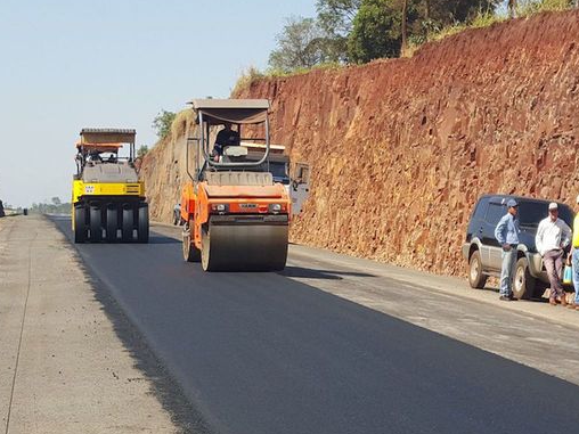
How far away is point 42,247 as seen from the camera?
1293 inches

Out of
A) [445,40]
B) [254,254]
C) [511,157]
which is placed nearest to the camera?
[254,254]

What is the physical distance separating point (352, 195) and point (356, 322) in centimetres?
2624

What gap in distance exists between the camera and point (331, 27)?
6856cm

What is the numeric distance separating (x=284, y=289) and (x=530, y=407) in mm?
10130

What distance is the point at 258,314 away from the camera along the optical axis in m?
15.8

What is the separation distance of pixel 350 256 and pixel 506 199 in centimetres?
1468

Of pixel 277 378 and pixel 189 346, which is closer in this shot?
pixel 277 378

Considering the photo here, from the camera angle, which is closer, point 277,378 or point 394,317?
point 277,378

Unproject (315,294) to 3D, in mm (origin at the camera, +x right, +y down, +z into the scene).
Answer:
(468, 1416, 18963)

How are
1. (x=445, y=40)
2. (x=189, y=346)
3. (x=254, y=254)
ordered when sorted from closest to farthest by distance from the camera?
1. (x=189, y=346)
2. (x=254, y=254)
3. (x=445, y=40)

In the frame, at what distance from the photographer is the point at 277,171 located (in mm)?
37524

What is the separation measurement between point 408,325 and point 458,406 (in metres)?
5.47

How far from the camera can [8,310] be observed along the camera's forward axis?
16.6 metres

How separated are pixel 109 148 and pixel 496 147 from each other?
1392 cm

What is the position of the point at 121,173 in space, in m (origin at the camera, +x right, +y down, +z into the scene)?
(-5.72, -1.47, 35.22)

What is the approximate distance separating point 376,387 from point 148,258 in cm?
1801

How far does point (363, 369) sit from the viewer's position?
37.6ft

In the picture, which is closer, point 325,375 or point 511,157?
point 325,375

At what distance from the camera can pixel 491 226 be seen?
2280cm

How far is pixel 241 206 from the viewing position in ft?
72.1

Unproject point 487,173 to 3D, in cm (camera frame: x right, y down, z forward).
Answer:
(572, -125, 3007)

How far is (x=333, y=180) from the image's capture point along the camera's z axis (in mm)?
44079
